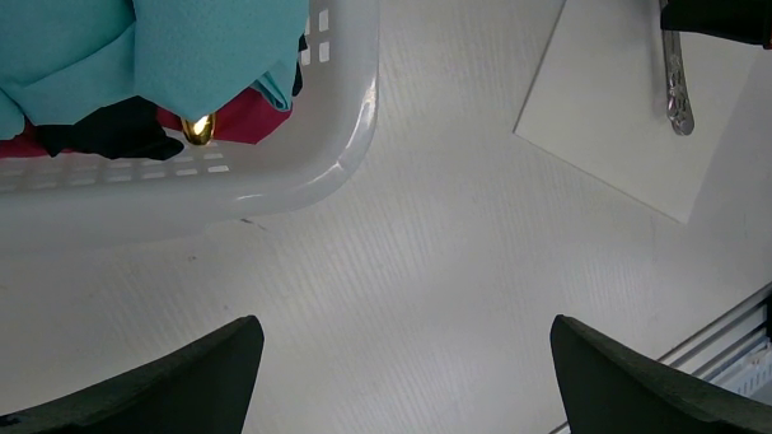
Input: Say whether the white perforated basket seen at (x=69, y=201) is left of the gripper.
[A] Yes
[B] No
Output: A
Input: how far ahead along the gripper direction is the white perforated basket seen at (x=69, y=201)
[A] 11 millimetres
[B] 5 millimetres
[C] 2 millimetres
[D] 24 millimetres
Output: D
